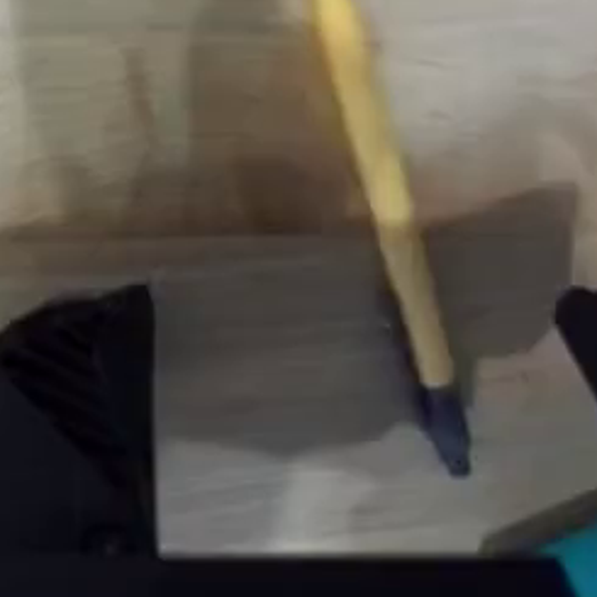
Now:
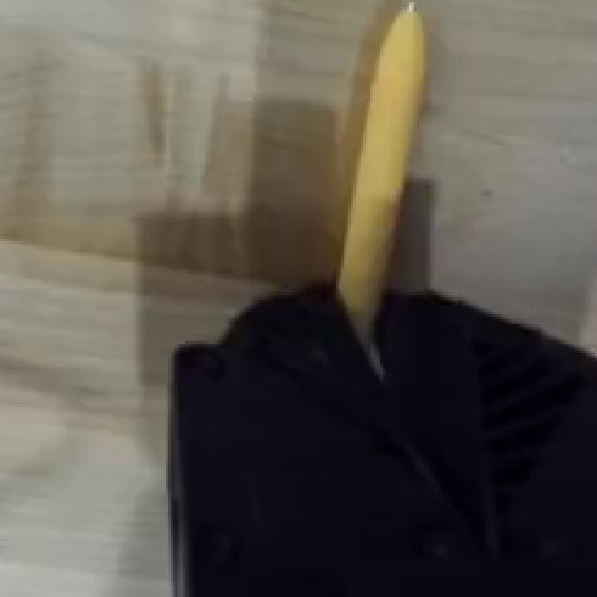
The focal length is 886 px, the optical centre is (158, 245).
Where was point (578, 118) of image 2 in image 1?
[496, 32]
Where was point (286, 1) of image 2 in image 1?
out of view
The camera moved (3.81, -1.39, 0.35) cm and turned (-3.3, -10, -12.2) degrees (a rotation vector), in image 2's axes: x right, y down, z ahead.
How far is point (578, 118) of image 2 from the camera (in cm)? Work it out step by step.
In image 1: (496, 32)
Lens distortion: small
With the camera's turn undone = (496, 32) rotated by (3.3, 10, 12.2) degrees = (742, 57)
Disparity in x = 742 - 578 = 164 px
Pixels from centre = 742 - 158 = 584 px
Depth = (focal length × move right - pixels from centre × move ahead) / disparity = (886 × 3.81 - 584 × 0.35) / 164 = (3375.66 - 204.4) / 164 = 3171.26 / 164 = 19.3 cm
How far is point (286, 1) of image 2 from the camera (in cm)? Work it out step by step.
In image 1: out of view, so can't triangulate
Depth by eye ≈ 18.2 cm
